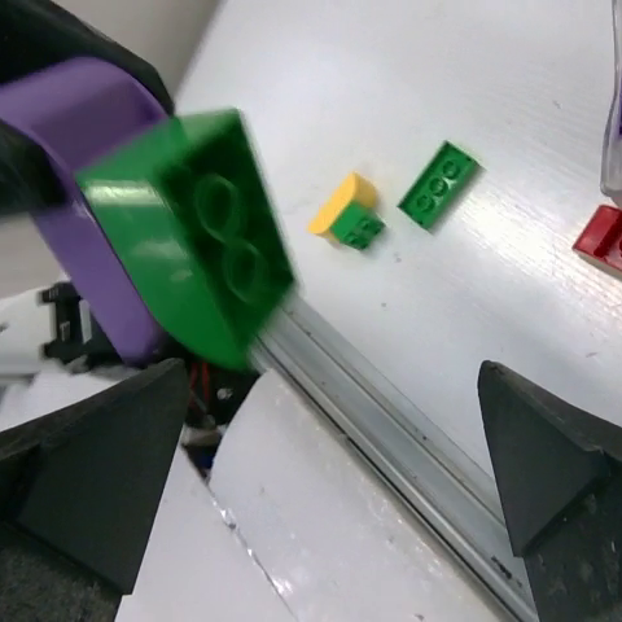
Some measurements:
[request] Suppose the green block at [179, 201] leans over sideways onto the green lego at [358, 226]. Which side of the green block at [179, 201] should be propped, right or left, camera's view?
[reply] right
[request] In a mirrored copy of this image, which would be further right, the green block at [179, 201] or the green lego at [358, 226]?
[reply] the green block
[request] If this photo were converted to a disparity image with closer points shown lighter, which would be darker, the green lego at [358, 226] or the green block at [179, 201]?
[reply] the green lego
